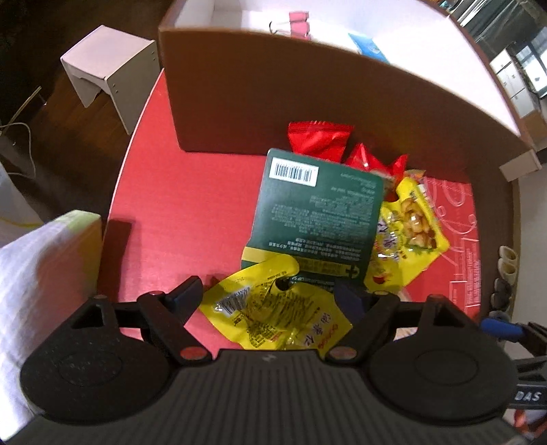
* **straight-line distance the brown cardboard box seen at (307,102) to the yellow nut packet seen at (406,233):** 0.133 metres
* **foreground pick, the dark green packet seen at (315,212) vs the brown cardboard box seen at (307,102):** the brown cardboard box
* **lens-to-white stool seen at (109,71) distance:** 0.566 metres
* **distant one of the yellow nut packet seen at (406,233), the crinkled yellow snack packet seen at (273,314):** the yellow nut packet
